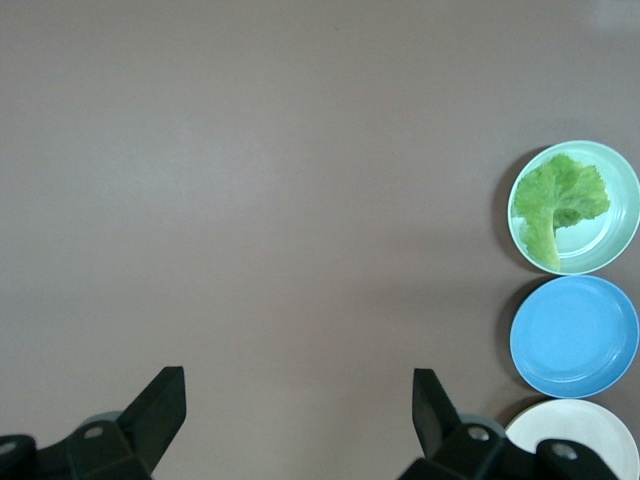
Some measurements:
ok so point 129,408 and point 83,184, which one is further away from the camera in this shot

Point 83,184

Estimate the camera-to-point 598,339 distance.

24.0 inches

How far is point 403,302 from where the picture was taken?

24.1 inches

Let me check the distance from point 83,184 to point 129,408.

23.0 inches

